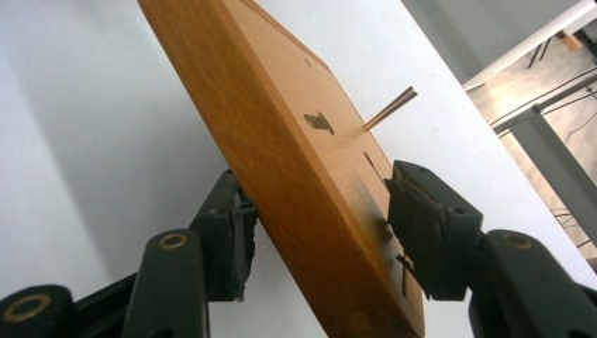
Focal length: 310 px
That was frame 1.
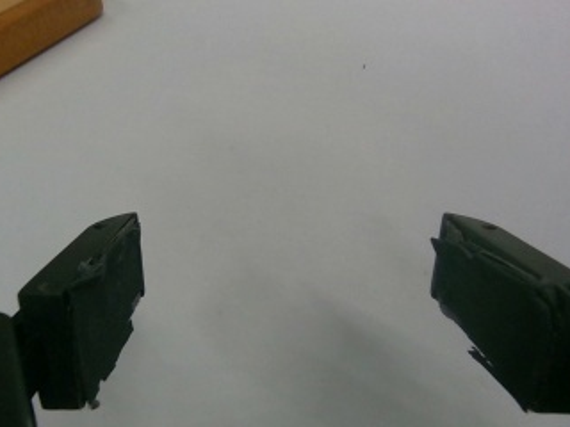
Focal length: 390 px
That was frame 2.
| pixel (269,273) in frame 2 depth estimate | 0.135 m |
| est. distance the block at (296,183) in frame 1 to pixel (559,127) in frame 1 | 3.749 m |
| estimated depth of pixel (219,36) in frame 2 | 0.210 m |
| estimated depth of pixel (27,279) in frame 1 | 0.116 m |
